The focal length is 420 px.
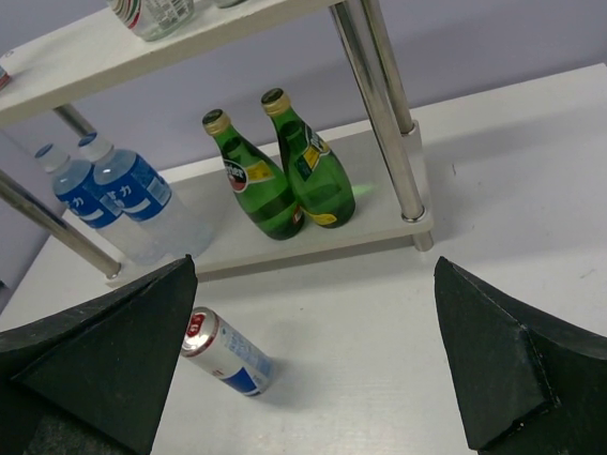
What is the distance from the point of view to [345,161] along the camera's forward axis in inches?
23.88

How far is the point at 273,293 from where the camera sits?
59.2 centimetres

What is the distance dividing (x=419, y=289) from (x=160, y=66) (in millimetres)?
366

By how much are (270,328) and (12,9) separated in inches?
26.03

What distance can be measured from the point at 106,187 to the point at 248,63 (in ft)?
1.120

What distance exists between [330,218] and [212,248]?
0.187 metres

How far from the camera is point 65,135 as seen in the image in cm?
89.6

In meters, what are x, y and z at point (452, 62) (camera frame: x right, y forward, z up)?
(0.240, 0.657, 0.266)

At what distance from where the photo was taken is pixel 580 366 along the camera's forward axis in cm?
6.0

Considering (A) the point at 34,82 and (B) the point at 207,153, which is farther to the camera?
(B) the point at 207,153

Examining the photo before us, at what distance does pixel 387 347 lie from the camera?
47.8 centimetres

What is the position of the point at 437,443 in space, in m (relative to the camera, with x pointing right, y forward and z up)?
(0.128, 0.398, -0.207)

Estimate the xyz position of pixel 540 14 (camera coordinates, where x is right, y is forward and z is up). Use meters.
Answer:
(0.345, 0.582, 0.310)

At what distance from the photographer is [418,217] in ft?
1.599

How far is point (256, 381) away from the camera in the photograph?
0.488m

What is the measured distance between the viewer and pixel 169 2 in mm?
342

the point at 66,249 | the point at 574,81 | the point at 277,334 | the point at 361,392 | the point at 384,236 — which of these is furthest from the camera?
the point at 66,249

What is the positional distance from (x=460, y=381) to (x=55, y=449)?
98 millimetres

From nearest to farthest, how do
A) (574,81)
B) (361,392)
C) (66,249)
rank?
(361,392)
(574,81)
(66,249)

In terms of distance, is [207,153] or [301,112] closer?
[301,112]

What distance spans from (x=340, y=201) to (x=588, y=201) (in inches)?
11.73

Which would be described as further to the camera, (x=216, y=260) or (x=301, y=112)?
(x=301, y=112)

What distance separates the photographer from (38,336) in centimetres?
8.3
